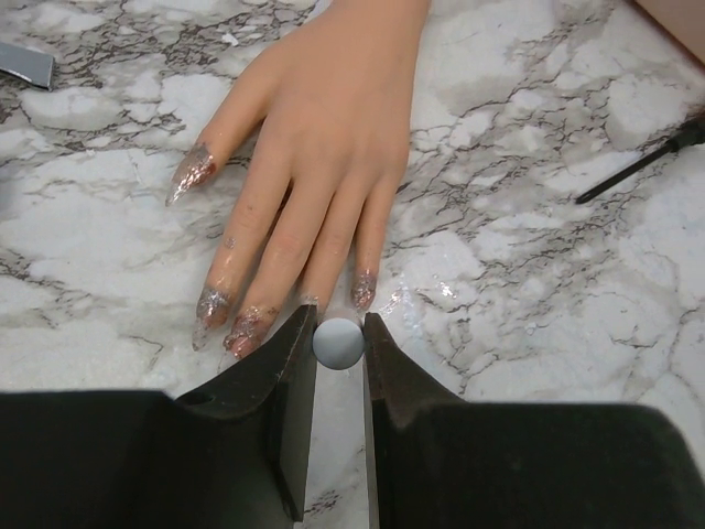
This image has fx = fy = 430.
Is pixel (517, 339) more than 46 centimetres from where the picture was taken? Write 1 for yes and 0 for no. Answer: 0
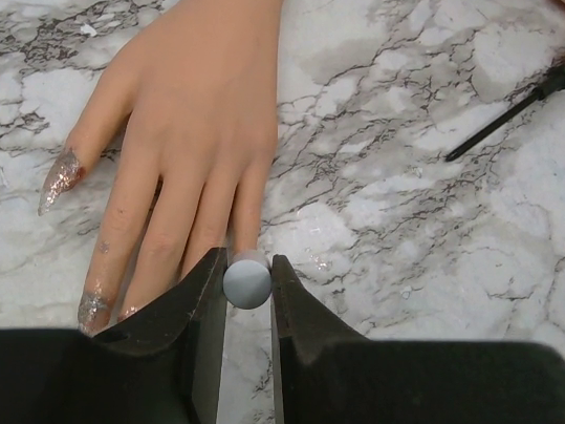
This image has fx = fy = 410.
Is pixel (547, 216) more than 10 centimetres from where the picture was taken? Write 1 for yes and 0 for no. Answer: 1
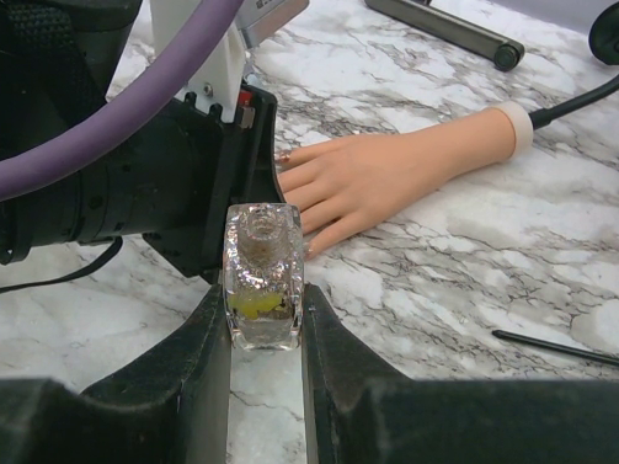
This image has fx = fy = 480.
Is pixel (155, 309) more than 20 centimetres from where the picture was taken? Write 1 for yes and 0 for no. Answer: 1
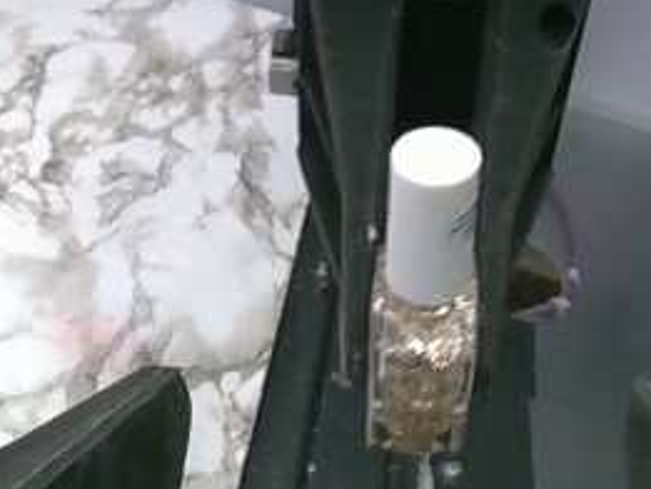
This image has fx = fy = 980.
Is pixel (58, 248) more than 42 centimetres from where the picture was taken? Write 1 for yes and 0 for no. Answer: 1
